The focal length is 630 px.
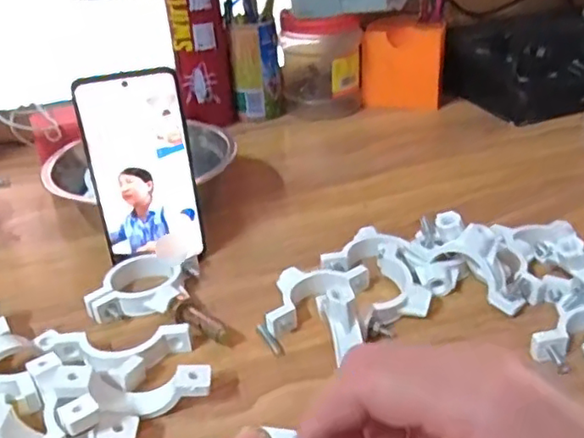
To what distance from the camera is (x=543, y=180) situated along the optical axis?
60.7cm

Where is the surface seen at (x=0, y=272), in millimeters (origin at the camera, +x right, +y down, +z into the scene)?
(-249, 46, 538)

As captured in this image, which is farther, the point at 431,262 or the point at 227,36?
the point at 227,36

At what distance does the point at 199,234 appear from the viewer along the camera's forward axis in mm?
512

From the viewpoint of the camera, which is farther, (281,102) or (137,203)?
(281,102)

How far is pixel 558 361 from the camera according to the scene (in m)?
0.385

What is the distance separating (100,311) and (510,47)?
0.595 meters

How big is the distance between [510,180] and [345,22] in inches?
11.35

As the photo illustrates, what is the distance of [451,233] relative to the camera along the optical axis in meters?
0.464

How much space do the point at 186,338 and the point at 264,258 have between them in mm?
118

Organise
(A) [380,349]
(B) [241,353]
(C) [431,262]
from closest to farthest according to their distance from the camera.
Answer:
(A) [380,349], (B) [241,353], (C) [431,262]

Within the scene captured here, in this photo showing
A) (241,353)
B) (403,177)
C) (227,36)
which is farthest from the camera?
(227,36)

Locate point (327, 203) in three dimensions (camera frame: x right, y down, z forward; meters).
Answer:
(0.034, -0.014, 0.590)

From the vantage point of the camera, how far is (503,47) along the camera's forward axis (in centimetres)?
78.7

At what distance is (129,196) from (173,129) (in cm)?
6.3

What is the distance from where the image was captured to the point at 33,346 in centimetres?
42.9

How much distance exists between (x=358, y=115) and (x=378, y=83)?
0.047 m

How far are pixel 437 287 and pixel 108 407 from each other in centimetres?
24.0

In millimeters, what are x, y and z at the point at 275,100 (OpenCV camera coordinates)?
(-20, -150, 791)

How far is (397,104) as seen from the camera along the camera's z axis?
792mm

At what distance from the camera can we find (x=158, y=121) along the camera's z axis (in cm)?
47.0

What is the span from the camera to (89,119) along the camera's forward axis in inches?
17.92

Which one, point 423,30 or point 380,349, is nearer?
point 380,349
